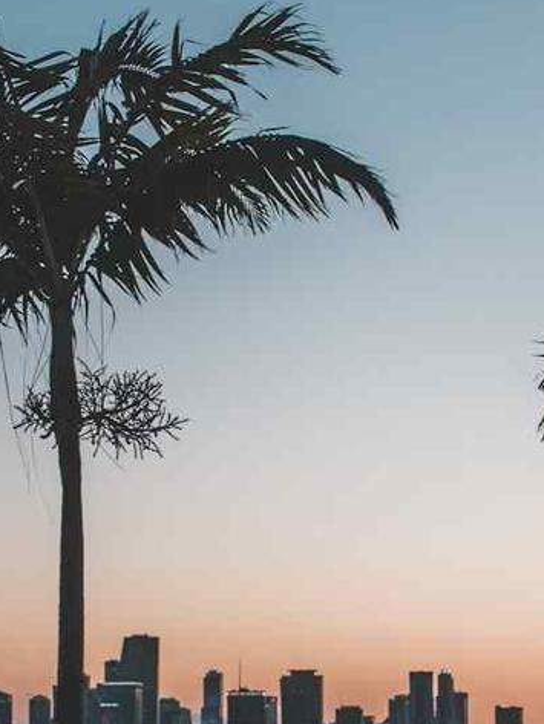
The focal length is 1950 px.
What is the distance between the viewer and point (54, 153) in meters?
13.6

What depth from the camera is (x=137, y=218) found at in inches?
549

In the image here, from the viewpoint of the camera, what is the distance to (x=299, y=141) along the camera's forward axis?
13.7 metres

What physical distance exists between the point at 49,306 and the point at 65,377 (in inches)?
21.2

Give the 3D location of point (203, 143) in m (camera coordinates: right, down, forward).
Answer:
(-0.48, -1.53, 13.71)

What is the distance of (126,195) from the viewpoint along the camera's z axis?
45.4ft

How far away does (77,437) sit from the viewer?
13.6 m

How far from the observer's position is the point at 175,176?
45.4ft

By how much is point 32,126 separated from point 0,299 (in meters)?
1.58

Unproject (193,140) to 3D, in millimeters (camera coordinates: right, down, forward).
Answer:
(-541, -1540, 13607)

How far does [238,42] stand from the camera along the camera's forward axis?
13684mm

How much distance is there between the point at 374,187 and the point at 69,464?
2836 millimetres

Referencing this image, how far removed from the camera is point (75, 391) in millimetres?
13735

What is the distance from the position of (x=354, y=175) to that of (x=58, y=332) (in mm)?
2342

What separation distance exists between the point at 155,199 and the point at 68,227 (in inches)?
25.6

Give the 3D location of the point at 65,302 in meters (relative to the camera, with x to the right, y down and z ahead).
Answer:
(-1.45, -0.42, 13.75)

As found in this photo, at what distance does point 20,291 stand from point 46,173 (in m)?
1.04

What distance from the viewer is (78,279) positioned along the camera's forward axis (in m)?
14.2
